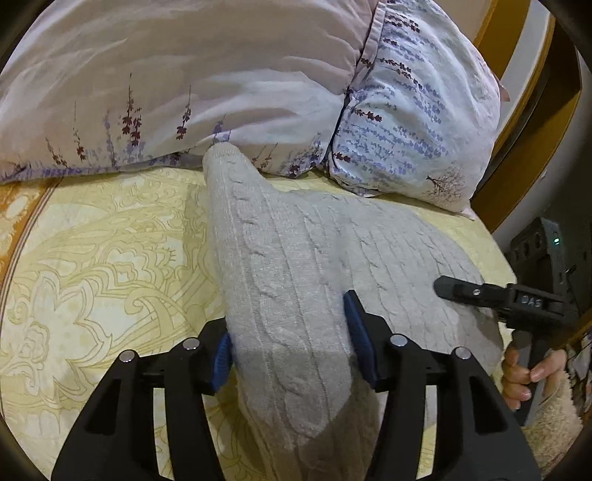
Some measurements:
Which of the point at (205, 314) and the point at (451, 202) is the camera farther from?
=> the point at (451, 202)
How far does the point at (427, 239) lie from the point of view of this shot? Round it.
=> 20cm
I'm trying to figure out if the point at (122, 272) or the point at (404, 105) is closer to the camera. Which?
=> the point at (122, 272)
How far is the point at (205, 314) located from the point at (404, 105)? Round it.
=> 31cm
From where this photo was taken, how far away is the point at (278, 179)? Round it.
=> 25cm
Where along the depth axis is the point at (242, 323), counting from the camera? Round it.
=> 9cm
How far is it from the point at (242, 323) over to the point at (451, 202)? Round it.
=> 43cm
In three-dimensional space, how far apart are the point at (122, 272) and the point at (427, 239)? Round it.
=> 27cm
